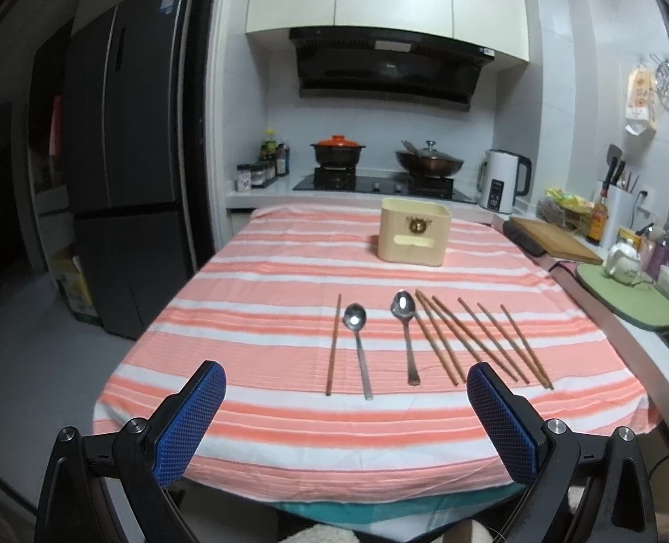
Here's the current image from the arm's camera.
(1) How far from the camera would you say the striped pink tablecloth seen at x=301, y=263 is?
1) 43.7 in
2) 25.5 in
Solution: 2
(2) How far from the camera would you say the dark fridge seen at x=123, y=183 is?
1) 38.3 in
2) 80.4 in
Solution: 1
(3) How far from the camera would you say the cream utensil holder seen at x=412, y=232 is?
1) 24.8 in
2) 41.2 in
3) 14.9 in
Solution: 1
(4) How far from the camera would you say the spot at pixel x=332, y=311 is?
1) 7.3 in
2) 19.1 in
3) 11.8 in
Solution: 2
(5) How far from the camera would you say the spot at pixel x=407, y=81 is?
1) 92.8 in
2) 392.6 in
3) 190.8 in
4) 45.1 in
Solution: 4
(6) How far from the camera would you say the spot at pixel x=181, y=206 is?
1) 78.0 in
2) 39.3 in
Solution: 2
